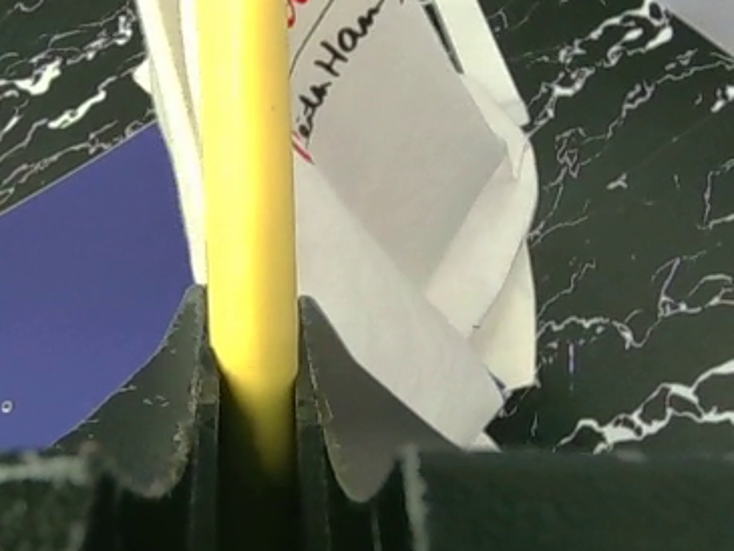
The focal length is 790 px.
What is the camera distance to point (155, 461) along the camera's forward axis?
2.88 inches

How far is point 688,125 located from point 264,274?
0.522 meters

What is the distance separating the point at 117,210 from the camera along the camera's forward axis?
1.702 feet

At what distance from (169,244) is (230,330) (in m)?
0.420

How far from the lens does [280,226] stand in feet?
0.322

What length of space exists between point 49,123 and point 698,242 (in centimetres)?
47.9

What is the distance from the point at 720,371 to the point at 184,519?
47.6 centimetres

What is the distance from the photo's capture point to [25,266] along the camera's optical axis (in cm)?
48.6

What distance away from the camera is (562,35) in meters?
0.594

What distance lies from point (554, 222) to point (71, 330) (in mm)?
315

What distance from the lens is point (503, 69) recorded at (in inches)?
21.99

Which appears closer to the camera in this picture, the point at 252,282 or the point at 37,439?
the point at 252,282

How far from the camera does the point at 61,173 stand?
579mm

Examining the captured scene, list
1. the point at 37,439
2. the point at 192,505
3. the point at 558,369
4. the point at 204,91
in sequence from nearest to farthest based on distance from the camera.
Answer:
1. the point at 192,505
2. the point at 204,91
3. the point at 37,439
4. the point at 558,369

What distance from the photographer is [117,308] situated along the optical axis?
47.4 cm

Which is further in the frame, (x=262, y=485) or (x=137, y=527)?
(x=262, y=485)

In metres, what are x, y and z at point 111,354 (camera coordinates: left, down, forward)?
(0.151, 0.047, 0.457)

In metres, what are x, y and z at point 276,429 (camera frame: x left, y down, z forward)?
(0.012, 0.020, 0.104)

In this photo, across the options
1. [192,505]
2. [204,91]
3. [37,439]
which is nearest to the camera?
[192,505]

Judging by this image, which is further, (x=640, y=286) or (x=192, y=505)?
(x=640, y=286)

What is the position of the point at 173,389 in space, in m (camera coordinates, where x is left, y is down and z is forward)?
(0.023, 0.014, 0.095)

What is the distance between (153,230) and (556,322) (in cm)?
26.2

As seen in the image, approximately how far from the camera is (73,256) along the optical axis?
0.493 metres
